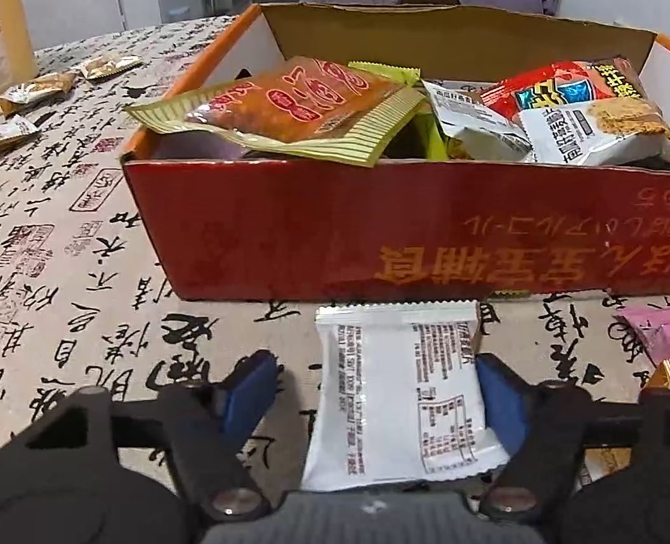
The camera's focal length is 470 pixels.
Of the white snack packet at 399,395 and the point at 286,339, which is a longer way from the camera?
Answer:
The point at 286,339.
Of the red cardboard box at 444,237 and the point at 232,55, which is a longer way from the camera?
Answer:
The point at 232,55.
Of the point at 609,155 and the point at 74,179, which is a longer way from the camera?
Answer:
The point at 74,179.
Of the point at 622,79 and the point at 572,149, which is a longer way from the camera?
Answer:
The point at 622,79.
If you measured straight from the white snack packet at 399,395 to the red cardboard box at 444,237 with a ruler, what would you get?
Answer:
Roughly 56 mm.
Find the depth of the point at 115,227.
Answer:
Roughly 234 mm.
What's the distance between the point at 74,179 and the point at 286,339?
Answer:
Roughly 200 mm.
